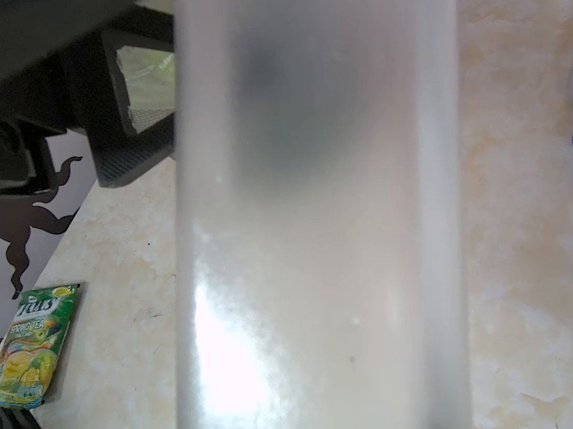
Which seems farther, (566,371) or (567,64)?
(567,64)

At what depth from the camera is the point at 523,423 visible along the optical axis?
21.7cm

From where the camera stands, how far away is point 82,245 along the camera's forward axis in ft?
1.923

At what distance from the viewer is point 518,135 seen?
29.5cm

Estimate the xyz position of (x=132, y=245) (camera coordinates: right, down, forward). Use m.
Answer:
(-0.213, 0.042, 0.522)

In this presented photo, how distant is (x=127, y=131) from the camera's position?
142 millimetres

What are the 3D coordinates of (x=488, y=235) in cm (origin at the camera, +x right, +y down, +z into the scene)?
(17.0, 1.6, 27.6)

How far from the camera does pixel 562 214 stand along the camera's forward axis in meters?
0.253

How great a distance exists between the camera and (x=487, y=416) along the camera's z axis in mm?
229

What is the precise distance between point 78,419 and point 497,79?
585 mm

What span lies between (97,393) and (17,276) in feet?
1.098

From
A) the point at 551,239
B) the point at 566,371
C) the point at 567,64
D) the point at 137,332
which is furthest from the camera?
the point at 137,332

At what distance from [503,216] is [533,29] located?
19.2 cm

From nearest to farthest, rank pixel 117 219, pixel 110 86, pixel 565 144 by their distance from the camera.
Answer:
pixel 110 86, pixel 565 144, pixel 117 219

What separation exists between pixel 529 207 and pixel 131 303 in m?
0.462

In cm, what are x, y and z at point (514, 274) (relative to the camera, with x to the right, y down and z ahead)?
(17.9, 4.4, 25.4)

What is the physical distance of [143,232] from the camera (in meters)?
0.519

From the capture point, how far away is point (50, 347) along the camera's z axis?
1.598ft

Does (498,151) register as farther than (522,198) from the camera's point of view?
Yes

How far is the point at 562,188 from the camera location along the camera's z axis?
0.260 meters

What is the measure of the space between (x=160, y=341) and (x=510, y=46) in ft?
1.576

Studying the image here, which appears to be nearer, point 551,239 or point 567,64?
point 551,239

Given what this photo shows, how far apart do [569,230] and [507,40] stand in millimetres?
199
